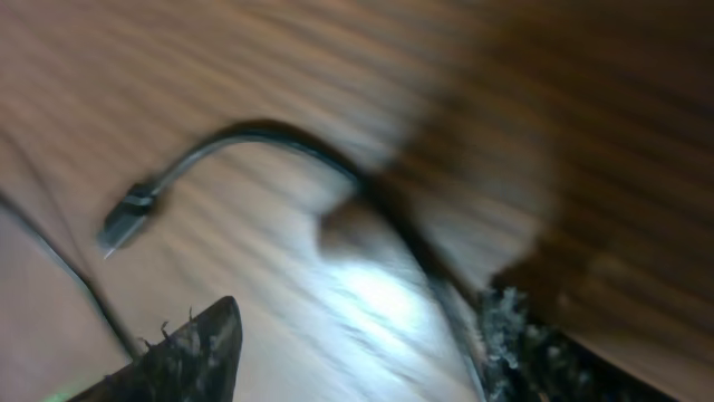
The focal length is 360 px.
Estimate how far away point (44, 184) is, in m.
0.167
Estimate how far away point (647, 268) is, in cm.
7.9
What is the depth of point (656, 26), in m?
0.066
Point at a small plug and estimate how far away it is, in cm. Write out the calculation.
Pixel: (125, 221)
Edge pixels: (112, 208), (139, 231)
Size in pixels = √((139 - 112)² + (231 - 208)²) = 35 px
Real size ≈ 1.4 cm
Depth = focal length × real size / size in pixels = 360 × 1.4 / 35 = 14.4 cm
